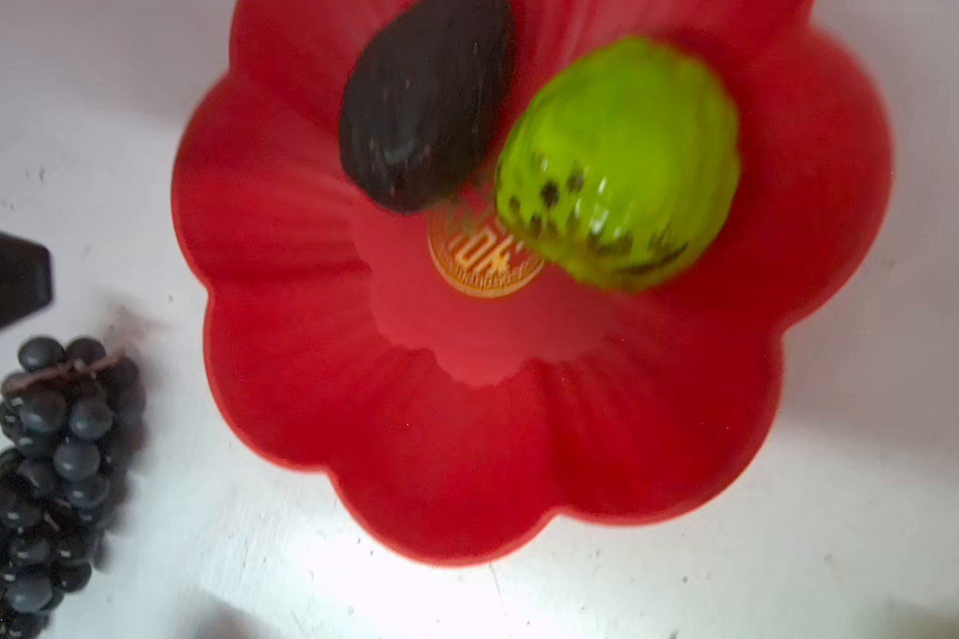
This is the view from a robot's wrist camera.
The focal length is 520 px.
> Treated as a south-up map, would the blackish avocado lie to the south of the gold emblem?
A. no
B. yes
B
> In a camera frame with z pointing forward, is the z-offset from the lime-green lumpy fruit at (618,171) to the gold emblem positive or negative?
A. negative
B. positive
B
> If the camera's view of one object were obstructed by the other after lining them up, which would be doing the obstructing, the gold emblem or the lime-green lumpy fruit at (618,171)?
A. the gold emblem
B. the lime-green lumpy fruit
B
> Scanning the picture left to right like English text, which would you reach first, the lime-green lumpy fruit at (618,171) or the blackish avocado?
A. the lime-green lumpy fruit
B. the blackish avocado
B
